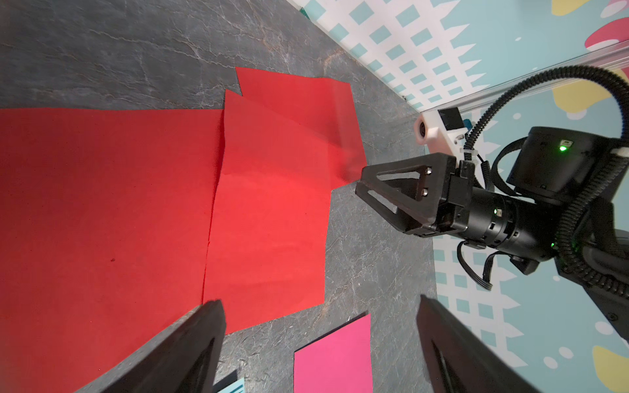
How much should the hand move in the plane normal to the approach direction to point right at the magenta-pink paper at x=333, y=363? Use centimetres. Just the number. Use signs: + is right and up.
(2, -22)
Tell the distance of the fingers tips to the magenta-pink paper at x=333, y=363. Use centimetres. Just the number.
24
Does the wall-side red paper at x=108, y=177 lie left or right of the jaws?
left
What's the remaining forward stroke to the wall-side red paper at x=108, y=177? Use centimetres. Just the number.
7
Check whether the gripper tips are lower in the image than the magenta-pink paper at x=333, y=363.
no
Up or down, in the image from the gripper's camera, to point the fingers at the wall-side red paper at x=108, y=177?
up
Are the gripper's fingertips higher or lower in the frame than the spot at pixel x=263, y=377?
higher
